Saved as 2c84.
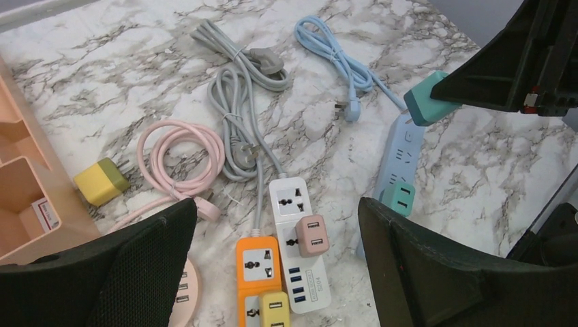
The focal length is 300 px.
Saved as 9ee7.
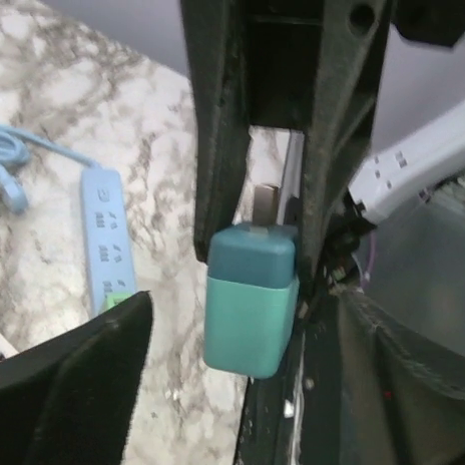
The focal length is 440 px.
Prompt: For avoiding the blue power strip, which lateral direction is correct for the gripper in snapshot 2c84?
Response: Left.

